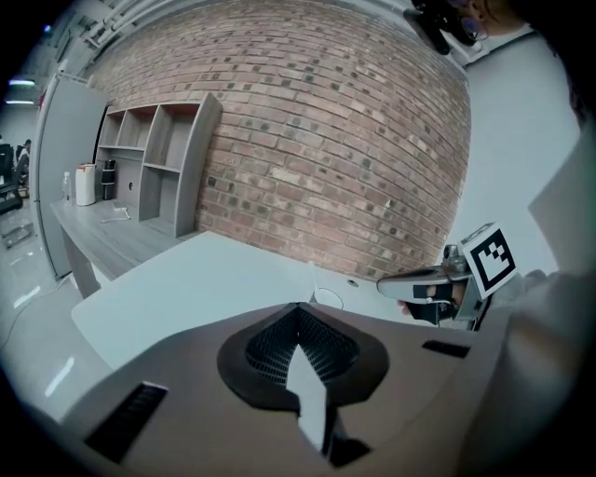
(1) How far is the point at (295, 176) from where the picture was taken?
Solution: Around 54.1 cm.
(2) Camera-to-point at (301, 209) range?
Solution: Around 58.2 cm.
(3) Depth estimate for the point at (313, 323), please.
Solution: Around 8.1 cm.
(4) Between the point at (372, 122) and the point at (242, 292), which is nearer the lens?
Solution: The point at (242, 292).
